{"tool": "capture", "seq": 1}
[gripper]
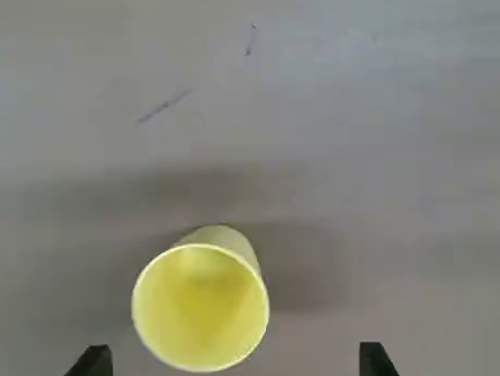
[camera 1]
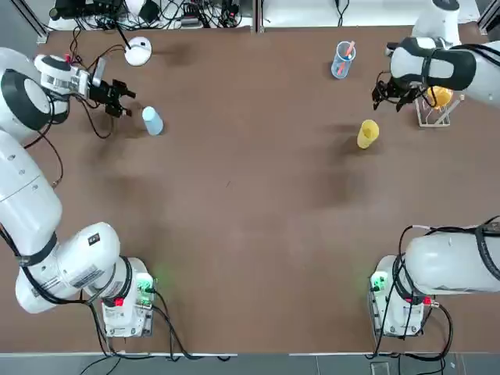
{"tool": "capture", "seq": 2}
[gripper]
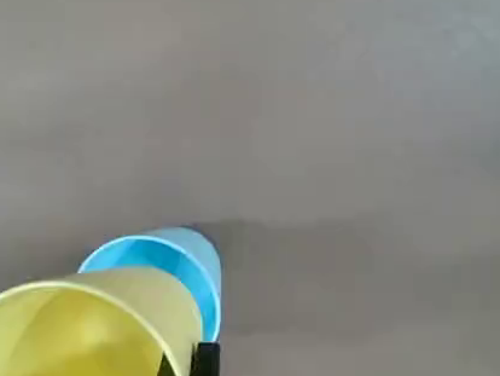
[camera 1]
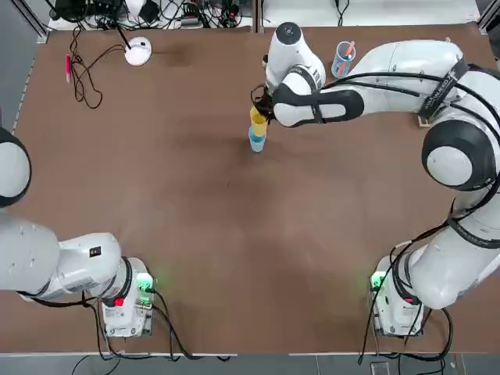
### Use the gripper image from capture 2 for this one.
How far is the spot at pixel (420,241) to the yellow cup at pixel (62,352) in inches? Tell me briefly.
Roughly 8.7 inches in a straight line.

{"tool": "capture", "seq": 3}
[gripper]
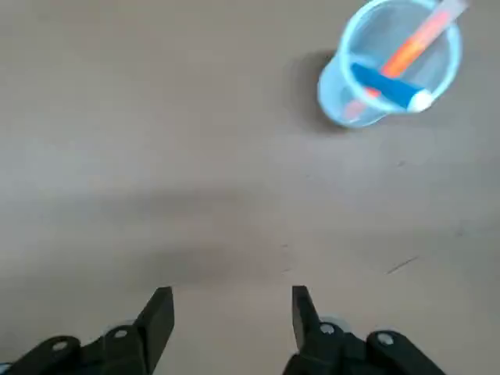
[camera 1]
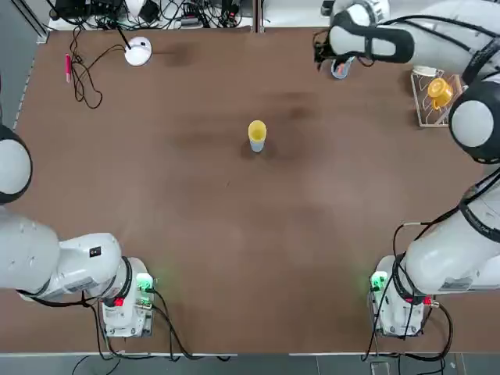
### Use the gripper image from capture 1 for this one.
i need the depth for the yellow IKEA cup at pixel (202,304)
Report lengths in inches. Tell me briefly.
11.4 inches.

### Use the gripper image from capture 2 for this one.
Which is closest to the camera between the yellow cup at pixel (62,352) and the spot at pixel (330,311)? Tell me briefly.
It's the yellow cup at pixel (62,352).

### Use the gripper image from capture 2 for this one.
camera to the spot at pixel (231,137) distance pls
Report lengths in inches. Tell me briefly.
The camera is 11.9 inches from the spot at pixel (231,137).

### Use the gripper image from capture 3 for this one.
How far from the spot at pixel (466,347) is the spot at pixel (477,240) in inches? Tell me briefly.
That's roughly 4.8 inches.

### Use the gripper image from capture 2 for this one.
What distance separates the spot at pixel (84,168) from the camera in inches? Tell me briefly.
The spot at pixel (84,168) sits about 12.3 inches away.

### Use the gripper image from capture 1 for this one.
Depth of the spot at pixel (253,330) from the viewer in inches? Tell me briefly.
About 9.5 inches from the camera.

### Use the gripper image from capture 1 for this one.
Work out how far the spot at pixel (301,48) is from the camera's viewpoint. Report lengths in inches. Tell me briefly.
Somewhere near 11.2 inches.

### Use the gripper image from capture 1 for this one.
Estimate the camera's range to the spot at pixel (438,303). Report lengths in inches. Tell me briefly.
Looks like 12.2 inches.

